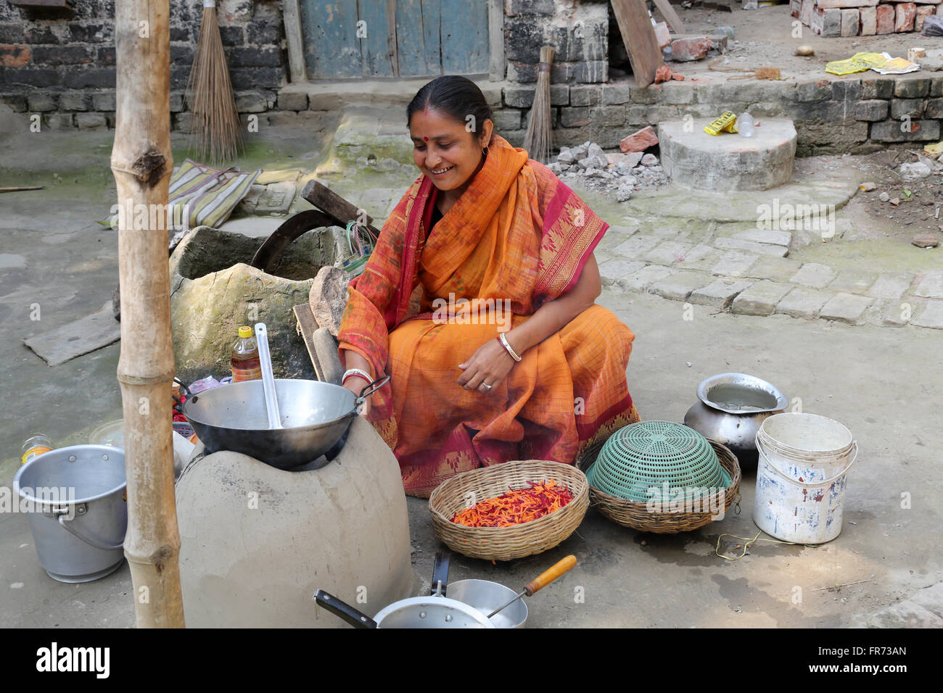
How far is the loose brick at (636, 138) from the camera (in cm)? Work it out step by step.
Opposite edges: (621, 151), (655, 133)
Actual size ≈ 30.6 cm
Apparent size = √((655 − 621)² + (151 − 133)²) = 38 px
Focal length ≈ 870 px
Distance from the camera = focal length × actual size ÷ apparent size = 870 × 30.6 ÷ 38 = 700.6 cm
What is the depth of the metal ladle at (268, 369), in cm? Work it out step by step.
Opposite edges: (260, 323), (276, 428)
Actual size ≈ 29.0 cm
Apparent size = √((276 − 260)² + (428 − 323)²) = 106 px
Distance from the camera = focal length × actual size ÷ apparent size = 870 × 29.0 ÷ 106 = 238.0 cm
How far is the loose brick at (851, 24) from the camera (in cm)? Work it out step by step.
Opposite edges: (850, 8), (850, 36)
Actual size ≈ 25.8 cm
Apparent size = 36 − 8 = 28 px
Distance from the camera = focal length × actual size ÷ apparent size = 870 × 25.8 ÷ 28 = 801.6 cm
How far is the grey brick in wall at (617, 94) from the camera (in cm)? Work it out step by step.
Opposite edges: (600, 94), (630, 94)
Actual size ≈ 23.2 cm
Apparent size = 630 − 600 = 30 px
Distance from the camera = focal length × actual size ÷ apparent size = 870 × 23.2 ÷ 30 = 672.8 cm
